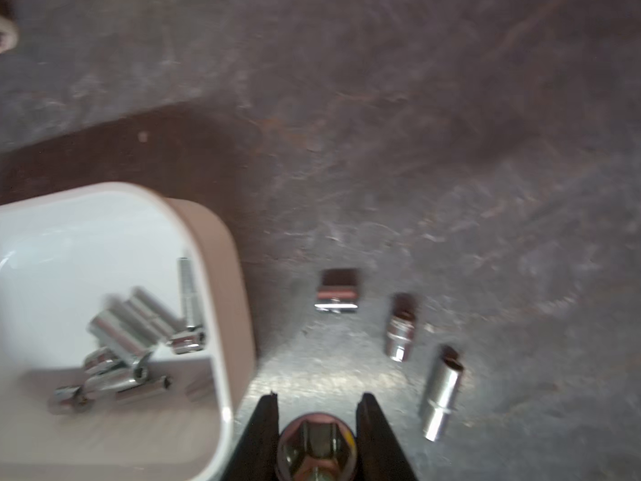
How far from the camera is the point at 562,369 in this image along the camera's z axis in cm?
18.7

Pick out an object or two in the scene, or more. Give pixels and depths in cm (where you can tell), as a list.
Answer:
- desk (546,163): 17.6 cm
- chrome hex socket (317,455): 8.1 cm
- white plastic storage box (229,294)

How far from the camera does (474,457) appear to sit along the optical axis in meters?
0.204

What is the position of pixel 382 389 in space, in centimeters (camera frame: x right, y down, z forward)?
(4.2, 9.5, 20.9)

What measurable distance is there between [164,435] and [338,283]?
0.156 meters

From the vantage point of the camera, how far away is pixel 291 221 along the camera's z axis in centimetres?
20.6

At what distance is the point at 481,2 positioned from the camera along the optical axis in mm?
172

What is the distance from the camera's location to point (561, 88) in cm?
17.0

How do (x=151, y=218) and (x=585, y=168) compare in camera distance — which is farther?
(x=151, y=218)

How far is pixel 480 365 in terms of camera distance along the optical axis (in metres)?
0.196

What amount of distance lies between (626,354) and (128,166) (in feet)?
1.125

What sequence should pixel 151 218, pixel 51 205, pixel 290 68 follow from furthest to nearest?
1. pixel 151 218
2. pixel 290 68
3. pixel 51 205

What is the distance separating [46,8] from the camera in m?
0.220

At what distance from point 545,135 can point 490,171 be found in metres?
0.033

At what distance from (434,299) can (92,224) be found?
0.818 feet

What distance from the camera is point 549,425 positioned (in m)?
0.193

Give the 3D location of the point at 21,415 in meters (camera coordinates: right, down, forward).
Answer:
(-0.244, 0.132, 0.243)

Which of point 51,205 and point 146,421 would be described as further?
point 146,421
